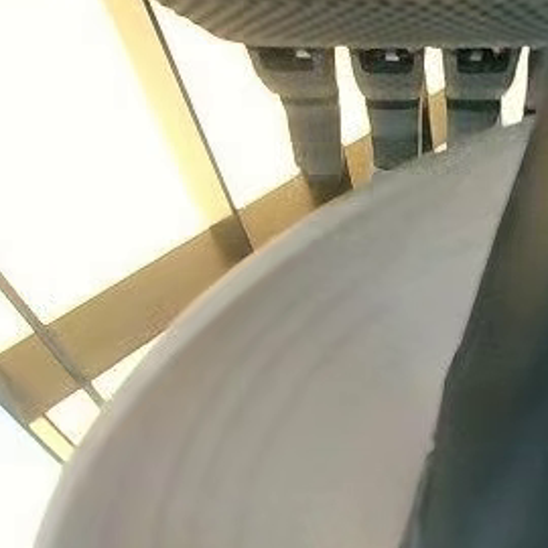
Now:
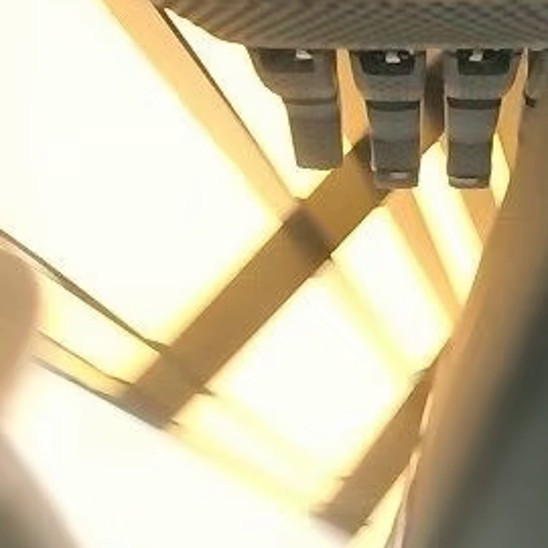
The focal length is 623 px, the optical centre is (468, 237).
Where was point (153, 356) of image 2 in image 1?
[28, 334]
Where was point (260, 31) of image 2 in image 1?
on the gripper
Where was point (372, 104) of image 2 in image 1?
on the gripper
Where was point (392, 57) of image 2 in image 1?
on the gripper
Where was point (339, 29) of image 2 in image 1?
on the gripper
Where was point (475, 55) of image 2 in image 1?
on the gripper
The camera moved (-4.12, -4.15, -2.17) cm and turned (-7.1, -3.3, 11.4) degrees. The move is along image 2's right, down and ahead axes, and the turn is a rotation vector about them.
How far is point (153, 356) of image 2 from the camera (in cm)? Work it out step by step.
In image 1: (28, 334)
Lens distortion: small
Corrected for the turn = (28, 334) rotated by (7.1, 3.3, -11.4) degrees = (106, 331)
Disparity in x = 106 - 153 = -47 px
Pixels from centre = 106 - 468 = -362 px
Depth = (focal length * move right - pixels from centre * move ahead) / disparity = (623 * (-4.12) - (-362) * (-2.17)) / (-47) = (-2566.76 - 785.54) / (-47) = -3352.3 / (-47) = 71.3 cm
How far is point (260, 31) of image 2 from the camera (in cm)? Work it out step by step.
In image 1: it moves with the camera, so can't triangulate
Depth by eye ≈ 7.9 cm
